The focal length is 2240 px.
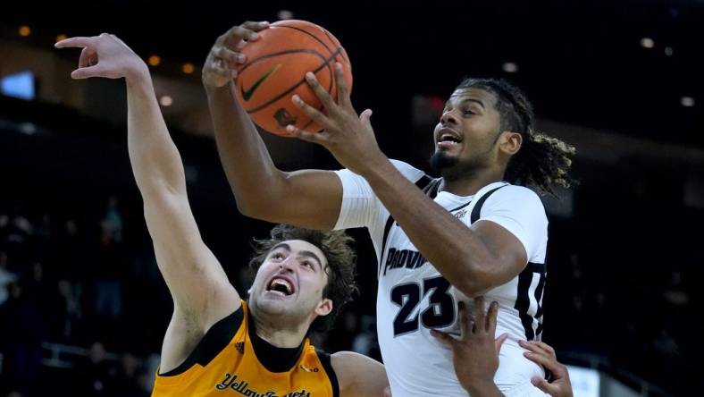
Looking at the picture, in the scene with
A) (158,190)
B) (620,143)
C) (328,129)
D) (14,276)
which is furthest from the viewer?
(620,143)

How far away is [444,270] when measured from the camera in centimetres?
695

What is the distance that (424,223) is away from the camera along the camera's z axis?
6.89 meters

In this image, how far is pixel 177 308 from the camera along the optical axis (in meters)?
10.2

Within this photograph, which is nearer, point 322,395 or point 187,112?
point 322,395

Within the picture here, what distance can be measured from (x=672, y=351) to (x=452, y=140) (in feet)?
74.1

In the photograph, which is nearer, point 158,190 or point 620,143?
point 158,190

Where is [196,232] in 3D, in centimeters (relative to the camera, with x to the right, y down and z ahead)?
(-70, 15, 998)

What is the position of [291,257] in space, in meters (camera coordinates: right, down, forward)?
(-0.30, 0.29, 11.09)

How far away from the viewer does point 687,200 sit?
37812 mm

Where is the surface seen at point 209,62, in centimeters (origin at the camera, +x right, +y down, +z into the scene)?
(-48, -45, 746)

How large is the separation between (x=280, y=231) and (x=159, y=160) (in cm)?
231

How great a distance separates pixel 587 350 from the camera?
29.3m

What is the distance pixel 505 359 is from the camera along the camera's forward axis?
788cm

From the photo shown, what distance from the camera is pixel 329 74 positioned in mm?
7230

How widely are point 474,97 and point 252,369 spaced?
8.22 ft

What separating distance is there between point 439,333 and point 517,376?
41cm

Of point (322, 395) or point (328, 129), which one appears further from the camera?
point (322, 395)

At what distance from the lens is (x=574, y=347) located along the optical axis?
95.8 feet

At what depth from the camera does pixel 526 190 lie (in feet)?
26.4

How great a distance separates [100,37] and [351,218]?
123 cm

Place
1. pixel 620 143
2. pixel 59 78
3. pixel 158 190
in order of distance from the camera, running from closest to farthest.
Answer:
pixel 158 190 → pixel 59 78 → pixel 620 143

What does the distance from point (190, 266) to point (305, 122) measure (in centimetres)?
290
